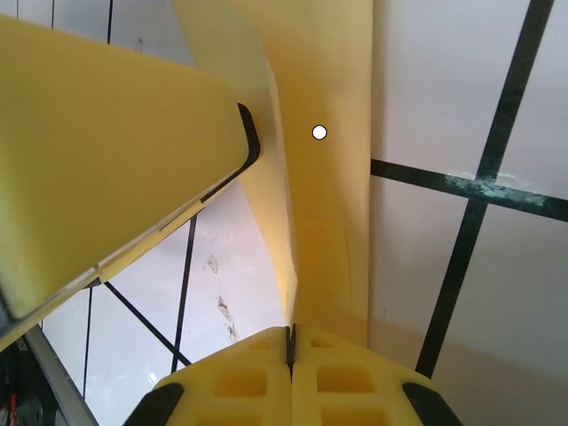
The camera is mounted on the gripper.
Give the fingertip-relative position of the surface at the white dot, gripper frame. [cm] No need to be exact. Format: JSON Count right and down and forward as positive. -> {"right_cm": 1, "down_cm": -5, "forward_cm": 3}
